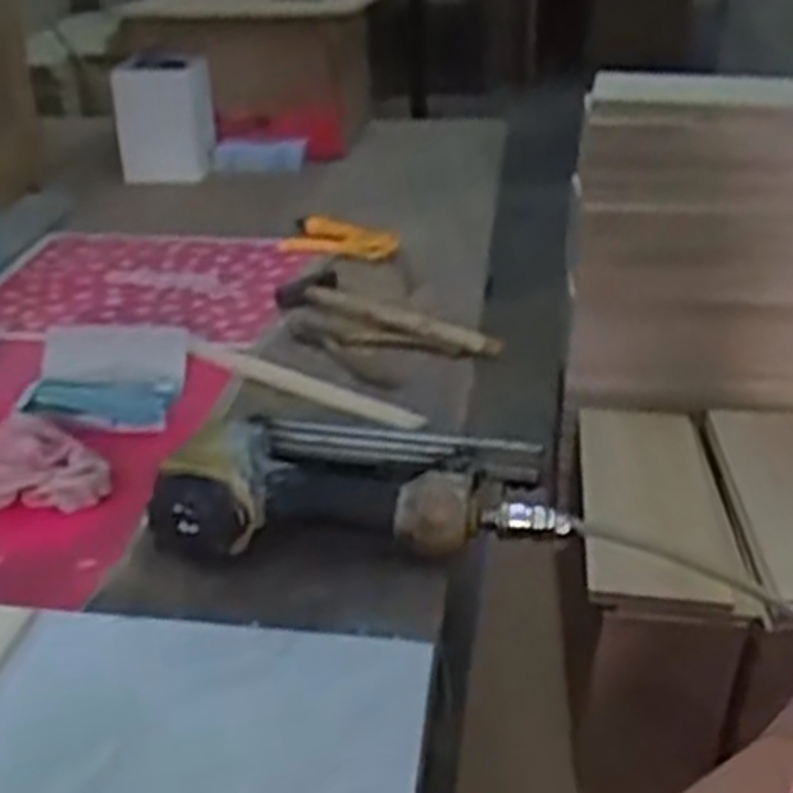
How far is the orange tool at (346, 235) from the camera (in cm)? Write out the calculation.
Opposite edges: (283, 239), (398, 252)
Real span across the view ≈ 12.6 cm
Span in pixels = sqrt((398 - 283)^2 + (252 - 239)^2) = 116 px
Focal length ≈ 1060 px
Distance from the camera = focal length * real span / span in pixels = 1060 * 12.6 / 116 = 115.1 cm
